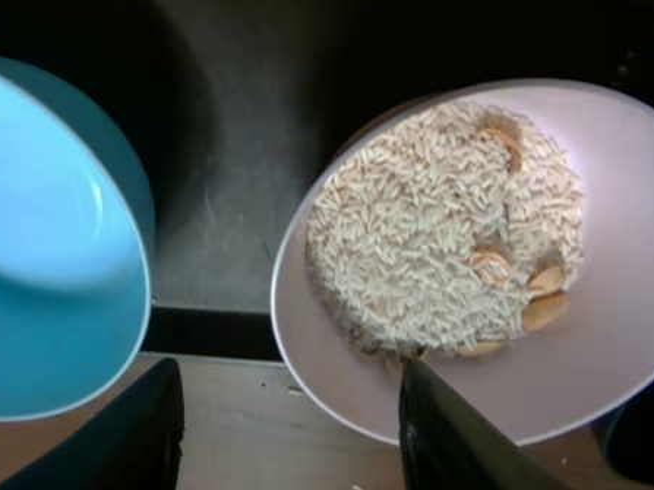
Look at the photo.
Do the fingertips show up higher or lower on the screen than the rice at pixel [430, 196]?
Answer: lower
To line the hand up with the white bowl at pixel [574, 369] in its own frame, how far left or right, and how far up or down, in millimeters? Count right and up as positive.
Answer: (96, -37)
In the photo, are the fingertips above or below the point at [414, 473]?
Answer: above
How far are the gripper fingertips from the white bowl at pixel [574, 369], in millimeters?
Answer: 115
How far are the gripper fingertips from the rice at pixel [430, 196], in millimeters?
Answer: 90
